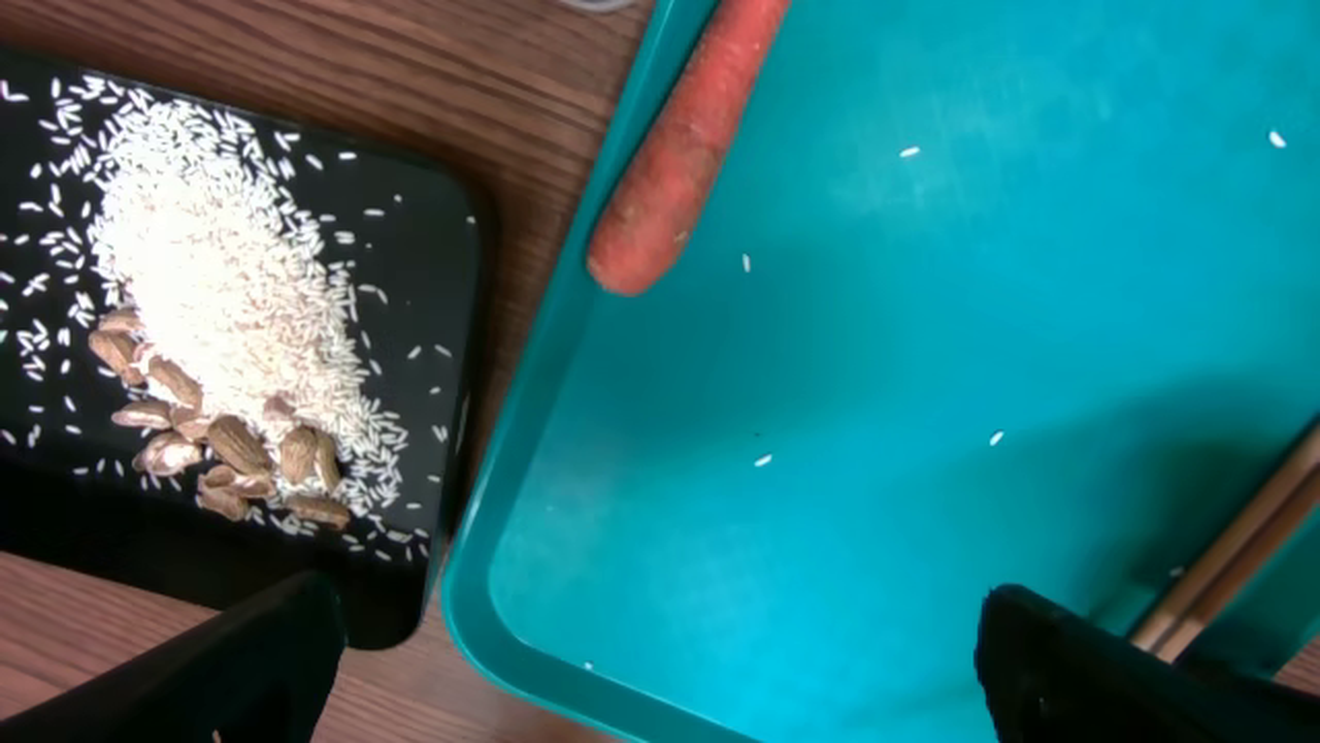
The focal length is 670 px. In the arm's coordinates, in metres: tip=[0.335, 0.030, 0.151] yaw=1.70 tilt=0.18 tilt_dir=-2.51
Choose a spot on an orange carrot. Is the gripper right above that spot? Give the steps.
Orange carrot: at (652, 213)
Spot straight below the gripper: (696, 340)
Error right in the image ~ -0.013 m
Error up in the image ~ 0.046 m
Image right, in the arm's axes = (cos(yaw), sin(yaw)) = (cos(1.70), sin(1.70)) = (-0.129, 0.992)
Image up, in the arm's axes = (-sin(yaw), cos(yaw)) = (-0.992, -0.129)
Move = error right * image right + error up * image up = -0.013 * (-0.129, 0.992) + 0.046 * (-0.992, -0.129) = (-0.044, -0.019) m
Target = tip + move = (0.335, 0.030) + (-0.044, -0.019) = (0.291, 0.011) m
Length of the move = sqrt((-0.044)**2 + (-0.019)**2) = 0.048 m
Lined up (within 0.02 m)? 0.048 >= 0.02, so no
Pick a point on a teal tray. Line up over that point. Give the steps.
Teal tray: at (1038, 281)
Spot straight below the gripper: (696, 340)
Error right in the image ~ 0.114 m
Error up in the image ~ 0.025 m
Image right, in the arm's axes = (cos(yaw), sin(yaw)) = (cos(1.70), sin(1.70)) = (-0.129, 0.992)
Image up, in the arm's axes = (-sin(yaw), cos(yaw)) = (-0.992, -0.129)
Move = error right * image right + error up * image up = 0.114 * (-0.129, 0.992) + 0.025 * (-0.992, -0.129) = (-0.040, 0.110) m
Target = tip + move = (0.335, 0.030) + (-0.040, 0.110) = (0.295, 0.140) m
Length of the move = sqrt((-0.040)**2 + 0.110**2) = 0.117 m
Lined up before the move (within 0.02 m)? 0.117 >= 0.02, so no
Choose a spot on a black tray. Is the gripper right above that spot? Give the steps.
Black tray: at (104, 527)
Spot straight below the gripper: (696, 340)
Error right in the image ~ -0.242 m
Error up in the image ~ -0.085 m
Image right, in the arm's axes = (cos(yaw), sin(yaw)) = (cos(1.70), sin(1.70)) = (-0.129, 0.992)
Image up, in the arm's axes = (-sin(yaw), cos(yaw)) = (-0.992, -0.129)
Move = error right * image right + error up * image up = -0.242 * (-0.129, 0.992) + (-0.085) * (-0.992, -0.129) = (0.116, -0.229) m
Target = tip + move = (0.335, 0.030) + (0.116, -0.229) = (0.451, -0.199) m
Length of the move = sqrt(0.116**2 + (-0.229)**2) = 0.257 m
Lined up (within 0.02 m)? 0.257 >= 0.02, so no
